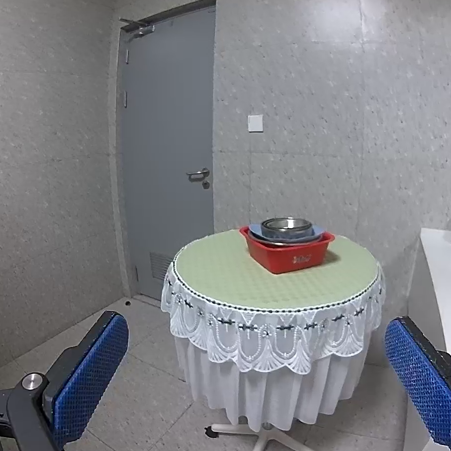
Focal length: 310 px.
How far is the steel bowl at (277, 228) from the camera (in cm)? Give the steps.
Physical size ≈ 13.7 cm
Edges: (261, 230), (311, 226)
Apparent size = √((311 − 261)² + (230 − 226)²) = 50 px
Depth = focal length × physical size ÷ apparent size = 310 × 13.7 ÷ 50 = 84.9 cm
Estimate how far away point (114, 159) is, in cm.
232.0
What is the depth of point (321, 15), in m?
1.298
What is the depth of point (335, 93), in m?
1.396
